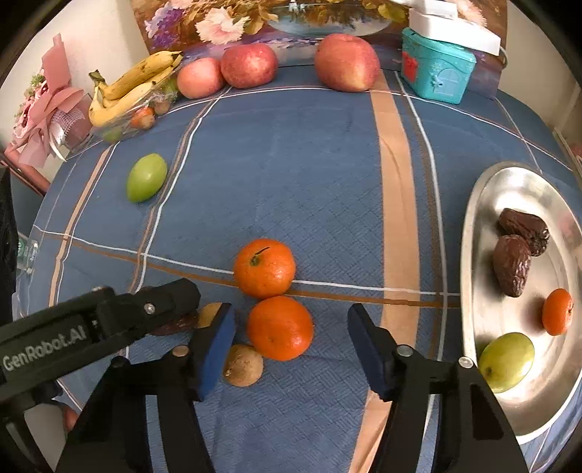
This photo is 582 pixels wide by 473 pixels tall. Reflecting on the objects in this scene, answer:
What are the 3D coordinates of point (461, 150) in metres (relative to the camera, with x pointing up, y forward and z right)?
(0.091, 0.143, 0.156)

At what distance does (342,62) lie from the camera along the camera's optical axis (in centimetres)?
15.9

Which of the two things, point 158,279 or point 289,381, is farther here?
point 158,279

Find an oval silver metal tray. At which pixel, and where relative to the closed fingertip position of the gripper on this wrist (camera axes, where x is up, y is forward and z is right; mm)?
(469,254), offset (34, -37, 96)

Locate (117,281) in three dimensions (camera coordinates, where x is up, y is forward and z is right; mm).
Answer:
(-30, 162, -161)

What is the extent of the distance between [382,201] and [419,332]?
0.293 ft

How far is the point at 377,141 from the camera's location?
15.8 centimetres

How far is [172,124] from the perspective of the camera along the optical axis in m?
0.229

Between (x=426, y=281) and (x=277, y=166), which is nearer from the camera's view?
(x=426, y=281)

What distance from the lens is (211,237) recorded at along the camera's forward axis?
0.517 ft

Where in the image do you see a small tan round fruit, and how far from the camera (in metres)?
[243, 365], 0.106 metres

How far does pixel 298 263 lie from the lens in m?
0.140

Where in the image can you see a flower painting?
(291, 14)

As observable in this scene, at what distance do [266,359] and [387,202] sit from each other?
0.129 metres

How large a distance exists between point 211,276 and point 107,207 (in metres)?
0.192

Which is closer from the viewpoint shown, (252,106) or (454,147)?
(454,147)

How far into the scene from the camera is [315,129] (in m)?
0.174

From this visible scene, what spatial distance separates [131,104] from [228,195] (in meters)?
0.239

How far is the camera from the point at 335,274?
13.4 centimetres

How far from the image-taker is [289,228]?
0.149 m
